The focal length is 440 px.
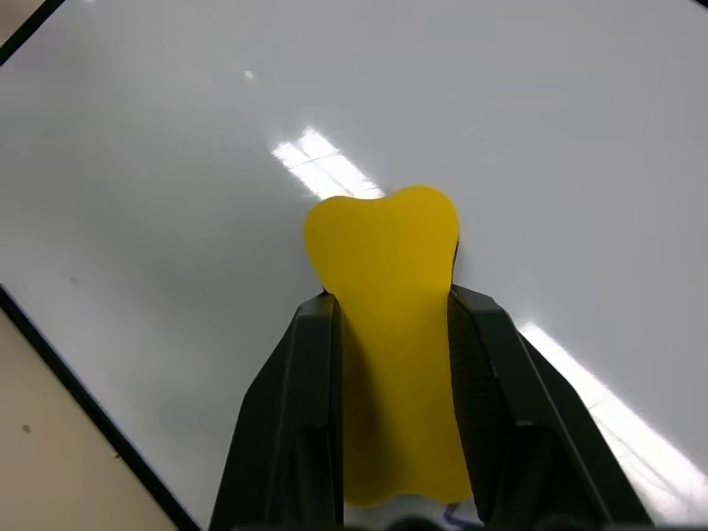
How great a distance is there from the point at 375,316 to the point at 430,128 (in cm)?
5.9

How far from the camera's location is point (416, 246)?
0.321 feet

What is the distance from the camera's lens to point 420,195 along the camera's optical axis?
99 millimetres

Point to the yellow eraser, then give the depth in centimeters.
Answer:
(383, 253), 9.8 centimeters

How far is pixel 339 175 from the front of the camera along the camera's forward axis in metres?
0.123

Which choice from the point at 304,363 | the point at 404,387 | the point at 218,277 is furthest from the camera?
the point at 218,277

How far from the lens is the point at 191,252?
12.2 cm

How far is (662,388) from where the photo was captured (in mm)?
106

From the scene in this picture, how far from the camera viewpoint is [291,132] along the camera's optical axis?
126mm

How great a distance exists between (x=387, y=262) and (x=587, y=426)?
49 mm

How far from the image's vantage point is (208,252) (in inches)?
4.80

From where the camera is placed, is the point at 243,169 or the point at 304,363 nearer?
the point at 304,363

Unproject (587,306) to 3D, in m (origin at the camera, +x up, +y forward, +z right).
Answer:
(-0.011, 0.111, 0.061)

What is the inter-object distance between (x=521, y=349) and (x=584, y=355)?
0.051m

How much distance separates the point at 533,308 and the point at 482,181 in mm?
36

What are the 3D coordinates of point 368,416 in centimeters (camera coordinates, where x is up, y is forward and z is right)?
(-3.2, 9.3, 0.4)

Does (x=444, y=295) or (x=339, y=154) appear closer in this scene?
(x=444, y=295)

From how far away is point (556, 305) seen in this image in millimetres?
112
